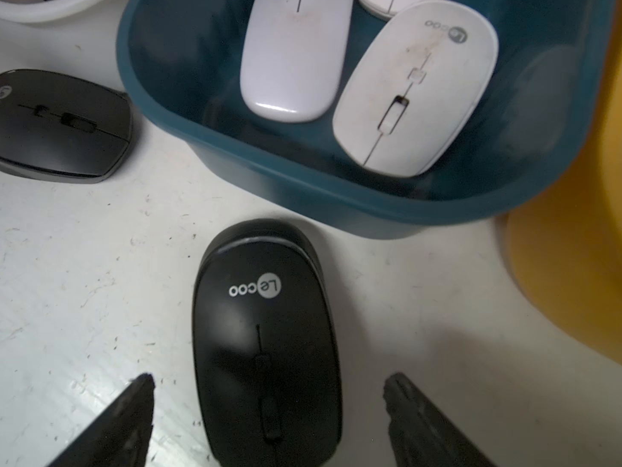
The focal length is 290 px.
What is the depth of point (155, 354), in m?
0.14
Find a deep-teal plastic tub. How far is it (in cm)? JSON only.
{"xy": [548, 10], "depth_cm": 12.1}
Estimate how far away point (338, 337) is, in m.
0.13
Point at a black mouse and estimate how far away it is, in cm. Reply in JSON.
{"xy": [266, 360], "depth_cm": 11.1}
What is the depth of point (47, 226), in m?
0.17
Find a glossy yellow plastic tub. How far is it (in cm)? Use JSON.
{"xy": [591, 272], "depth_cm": 8.6}
